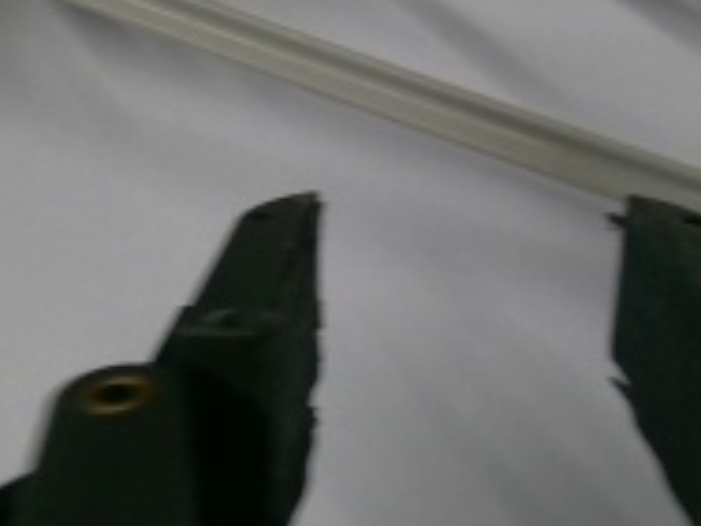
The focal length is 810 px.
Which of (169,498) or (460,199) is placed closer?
(169,498)

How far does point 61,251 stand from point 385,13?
0.332ft

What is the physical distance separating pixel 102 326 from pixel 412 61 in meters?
0.097

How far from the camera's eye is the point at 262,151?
196 millimetres

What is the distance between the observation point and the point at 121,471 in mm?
63

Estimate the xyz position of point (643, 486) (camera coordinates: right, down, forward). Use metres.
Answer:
(0.053, 0.040, 0.146)

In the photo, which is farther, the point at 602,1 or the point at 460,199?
the point at 602,1

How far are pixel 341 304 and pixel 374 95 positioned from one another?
0.185ft

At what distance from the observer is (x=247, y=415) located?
0.244ft

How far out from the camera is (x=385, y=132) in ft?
0.630

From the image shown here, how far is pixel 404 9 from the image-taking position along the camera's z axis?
21.1 cm

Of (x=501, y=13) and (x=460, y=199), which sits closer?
(x=460, y=199)

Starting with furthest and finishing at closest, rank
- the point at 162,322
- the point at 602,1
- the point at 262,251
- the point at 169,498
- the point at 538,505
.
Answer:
the point at 602,1, the point at 162,322, the point at 538,505, the point at 262,251, the point at 169,498

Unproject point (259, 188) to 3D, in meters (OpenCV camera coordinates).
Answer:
(-0.021, -0.018, 0.191)

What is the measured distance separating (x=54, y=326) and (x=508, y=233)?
0.333 feet

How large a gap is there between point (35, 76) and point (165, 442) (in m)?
0.182

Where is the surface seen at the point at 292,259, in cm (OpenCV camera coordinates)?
(-0.6, -0.1, 9.1)

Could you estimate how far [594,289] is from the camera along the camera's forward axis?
0.541 feet

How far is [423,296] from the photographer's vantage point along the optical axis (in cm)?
17.1

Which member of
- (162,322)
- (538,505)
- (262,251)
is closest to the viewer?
(262,251)

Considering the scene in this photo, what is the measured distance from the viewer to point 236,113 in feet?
0.665

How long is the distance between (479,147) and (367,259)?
0.124 ft

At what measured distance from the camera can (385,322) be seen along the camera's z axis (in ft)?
0.556
